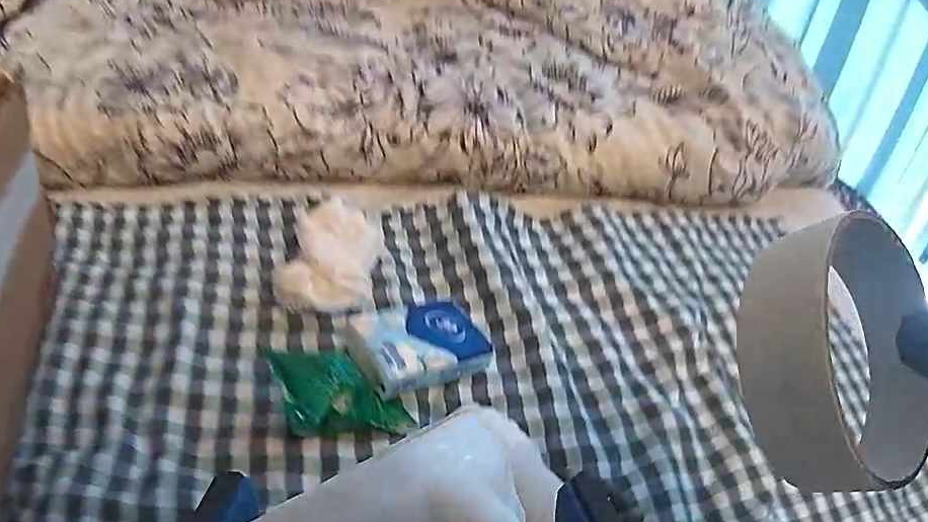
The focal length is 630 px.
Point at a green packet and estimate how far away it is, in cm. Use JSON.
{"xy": [333, 394], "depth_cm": 30.7}
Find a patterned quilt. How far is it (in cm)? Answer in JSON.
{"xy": [278, 9], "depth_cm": 54.9}
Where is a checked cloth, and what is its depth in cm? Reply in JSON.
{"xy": [632, 344], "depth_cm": 40.4}
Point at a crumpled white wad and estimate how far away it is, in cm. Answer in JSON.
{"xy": [333, 257], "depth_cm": 36.8}
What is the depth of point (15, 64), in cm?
43.8
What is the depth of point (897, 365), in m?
0.16
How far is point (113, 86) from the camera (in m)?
0.43
